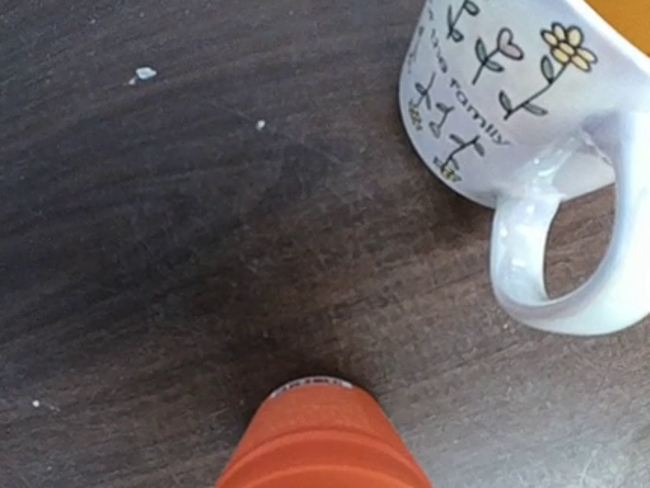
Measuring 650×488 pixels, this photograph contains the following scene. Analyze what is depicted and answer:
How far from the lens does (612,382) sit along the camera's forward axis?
7.26 inches

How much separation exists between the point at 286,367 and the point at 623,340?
14.0 centimetres

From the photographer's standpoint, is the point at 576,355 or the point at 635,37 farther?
the point at 576,355

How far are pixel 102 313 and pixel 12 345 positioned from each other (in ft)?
0.146

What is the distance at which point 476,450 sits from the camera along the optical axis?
18.0 cm

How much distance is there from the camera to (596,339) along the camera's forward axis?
18.6 centimetres

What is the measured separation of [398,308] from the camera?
186 millimetres

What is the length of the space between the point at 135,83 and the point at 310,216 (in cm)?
9.2

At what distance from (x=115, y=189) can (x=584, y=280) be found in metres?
0.191

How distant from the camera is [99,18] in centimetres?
19.8

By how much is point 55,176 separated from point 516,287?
17.9cm

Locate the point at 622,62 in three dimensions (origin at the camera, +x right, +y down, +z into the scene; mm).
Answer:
(52, -33, 76)

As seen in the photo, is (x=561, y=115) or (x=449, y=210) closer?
(x=561, y=115)

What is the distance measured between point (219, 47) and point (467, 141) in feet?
0.366

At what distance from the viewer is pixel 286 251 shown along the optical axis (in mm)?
187

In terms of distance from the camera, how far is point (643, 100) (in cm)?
8.1

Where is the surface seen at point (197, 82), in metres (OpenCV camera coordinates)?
(-0.051, -0.066, 0.195)

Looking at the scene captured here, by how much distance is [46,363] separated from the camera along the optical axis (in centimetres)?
17.9

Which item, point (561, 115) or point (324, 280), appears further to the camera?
point (324, 280)

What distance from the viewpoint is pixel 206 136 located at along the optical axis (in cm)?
19.2

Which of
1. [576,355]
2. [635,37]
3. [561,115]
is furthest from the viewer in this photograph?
[576,355]

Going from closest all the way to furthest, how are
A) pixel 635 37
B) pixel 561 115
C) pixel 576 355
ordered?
pixel 561 115 → pixel 635 37 → pixel 576 355

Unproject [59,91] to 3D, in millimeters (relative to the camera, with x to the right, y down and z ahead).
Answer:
(-113, -68, 193)
